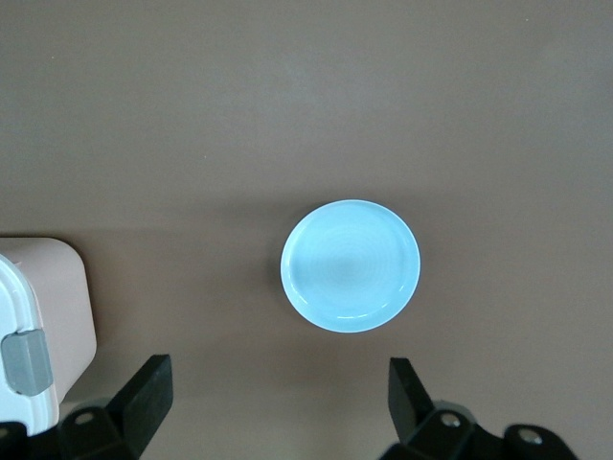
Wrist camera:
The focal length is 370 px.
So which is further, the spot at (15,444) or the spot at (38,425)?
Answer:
the spot at (38,425)
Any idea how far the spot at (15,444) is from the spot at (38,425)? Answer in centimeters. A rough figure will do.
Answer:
approx. 37 cm
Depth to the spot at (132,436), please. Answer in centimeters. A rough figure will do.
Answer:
approx. 12 cm
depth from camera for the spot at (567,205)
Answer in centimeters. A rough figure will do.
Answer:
approx. 50 cm
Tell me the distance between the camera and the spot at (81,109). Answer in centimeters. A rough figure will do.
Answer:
approx. 46 cm
